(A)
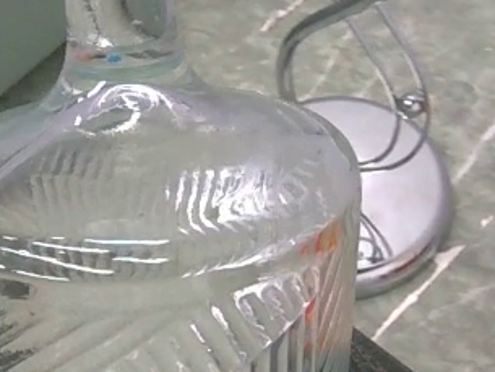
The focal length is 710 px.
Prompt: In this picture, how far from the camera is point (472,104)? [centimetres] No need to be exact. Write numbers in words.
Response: Fifty-one centimetres.

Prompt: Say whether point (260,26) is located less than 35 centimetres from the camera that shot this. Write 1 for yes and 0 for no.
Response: 0

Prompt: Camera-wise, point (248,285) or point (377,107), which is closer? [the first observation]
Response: Point (248,285).

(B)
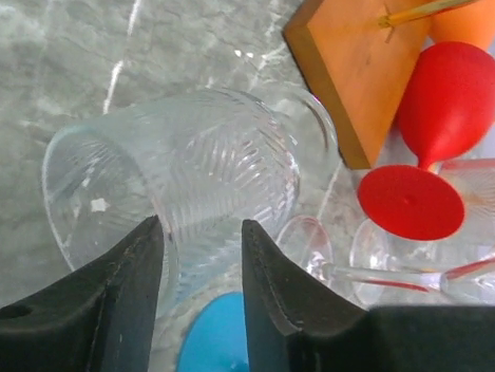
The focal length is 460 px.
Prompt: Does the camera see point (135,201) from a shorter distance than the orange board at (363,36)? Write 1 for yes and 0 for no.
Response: 1

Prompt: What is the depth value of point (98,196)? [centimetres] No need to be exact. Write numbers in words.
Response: Eighteen centimetres.

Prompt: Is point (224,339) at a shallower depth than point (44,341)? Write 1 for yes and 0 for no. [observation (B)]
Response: 0

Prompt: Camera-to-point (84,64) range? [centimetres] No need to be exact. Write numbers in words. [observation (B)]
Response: Eighteen centimetres.

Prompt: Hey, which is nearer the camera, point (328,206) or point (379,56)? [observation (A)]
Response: Point (328,206).

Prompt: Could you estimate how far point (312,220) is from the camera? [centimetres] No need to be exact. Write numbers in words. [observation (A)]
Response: Ten centimetres.

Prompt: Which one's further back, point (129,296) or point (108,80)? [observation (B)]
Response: Point (108,80).

